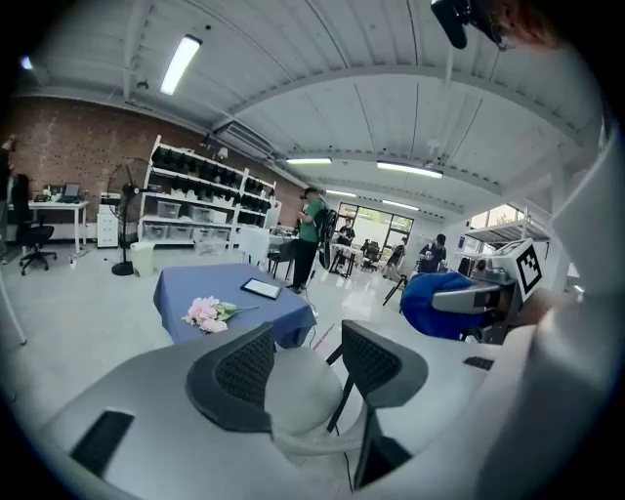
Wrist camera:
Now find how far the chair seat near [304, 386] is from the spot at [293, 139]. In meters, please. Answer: 3.99 metres
